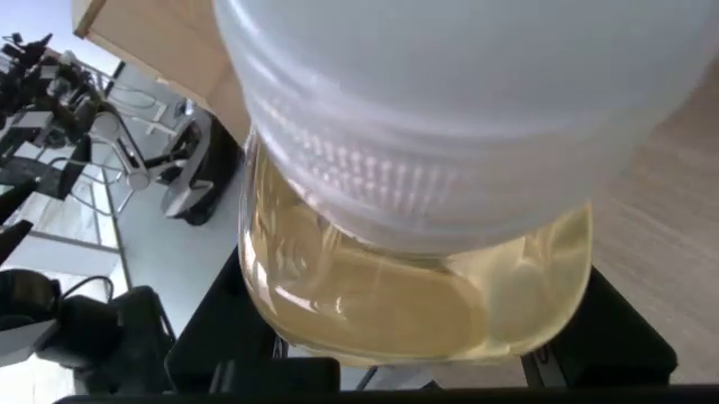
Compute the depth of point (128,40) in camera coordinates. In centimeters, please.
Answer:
It's roughly 71.2 centimeters from the lens.
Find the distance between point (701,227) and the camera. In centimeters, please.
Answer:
About 24.0 centimeters from the camera.
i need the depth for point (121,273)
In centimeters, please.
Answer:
I'd estimate 247.1 centimeters.
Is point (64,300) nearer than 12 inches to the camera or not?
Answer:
No.
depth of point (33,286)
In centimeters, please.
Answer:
Depth: 43.2 centimeters.
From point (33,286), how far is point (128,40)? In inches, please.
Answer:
19.8 inches
